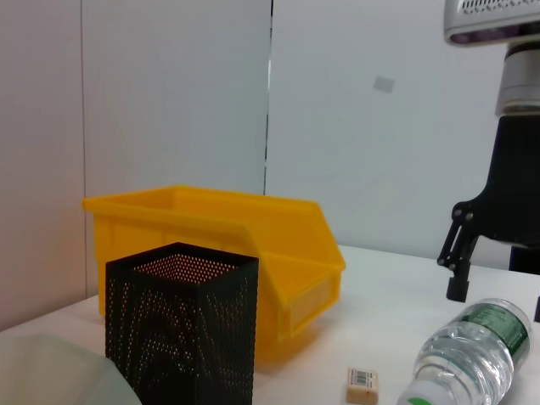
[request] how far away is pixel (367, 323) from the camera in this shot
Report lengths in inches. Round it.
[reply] 21 inches
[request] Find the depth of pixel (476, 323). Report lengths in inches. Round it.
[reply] 15 inches
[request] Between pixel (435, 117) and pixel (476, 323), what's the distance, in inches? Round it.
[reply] 19 inches
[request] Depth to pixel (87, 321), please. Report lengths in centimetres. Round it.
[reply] 51 centimetres
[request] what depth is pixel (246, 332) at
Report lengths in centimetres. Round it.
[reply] 34 centimetres
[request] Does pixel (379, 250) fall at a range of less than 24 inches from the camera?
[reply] no
